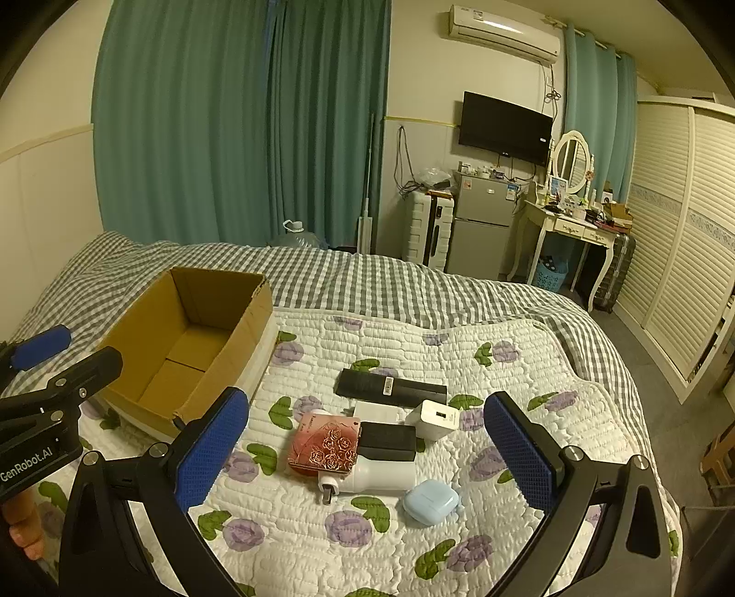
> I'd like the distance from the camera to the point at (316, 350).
1.3 feet
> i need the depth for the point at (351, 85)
5.5 feet
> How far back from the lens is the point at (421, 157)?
6.2 feet
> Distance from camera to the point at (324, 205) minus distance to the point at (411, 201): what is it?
1.5 feet
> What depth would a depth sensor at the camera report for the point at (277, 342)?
1.3 feet
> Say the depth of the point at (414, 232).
5.8 feet
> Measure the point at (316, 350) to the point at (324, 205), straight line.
6.8 feet
